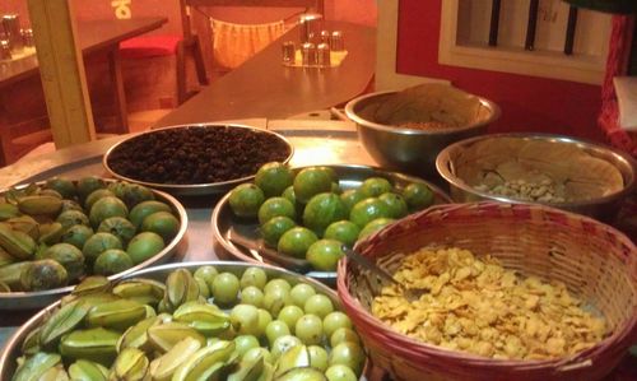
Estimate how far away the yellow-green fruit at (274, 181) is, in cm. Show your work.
Edge pixels: (254, 179), (293, 179)
True span ≈ 7.4 cm
Span in pixels = 293 - 254 = 39 px
Focal length ≈ 640 px
Depth = focal length * true span / span in pixels = 640 * 7.4 / 39 = 121.4 cm
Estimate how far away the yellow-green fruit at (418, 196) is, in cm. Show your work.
Edge pixels: (401, 194), (434, 194)
True span ≈ 6.0 cm
Span in pixels = 434 - 401 = 33 px
Depth = focal length * true span / span in pixels = 640 * 6.0 / 33 = 116.4 cm
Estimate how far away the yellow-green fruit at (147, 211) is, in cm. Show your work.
Edge pixels: (130, 220), (163, 202)
True span ≈ 7.0 cm
Span in pixels = sqrt((163 - 130)^2 + (220 - 202)^2) = 38 px
Depth = focal length * true span / span in pixels = 640 * 7.0 / 38 = 117.9 cm
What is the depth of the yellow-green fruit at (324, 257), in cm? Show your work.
Edge pixels: (306, 254), (342, 254)
True span ≈ 5.9 cm
Span in pixels = 342 - 306 = 36 px
Depth = focal length * true span / span in pixels = 640 * 5.9 / 36 = 104.9 cm
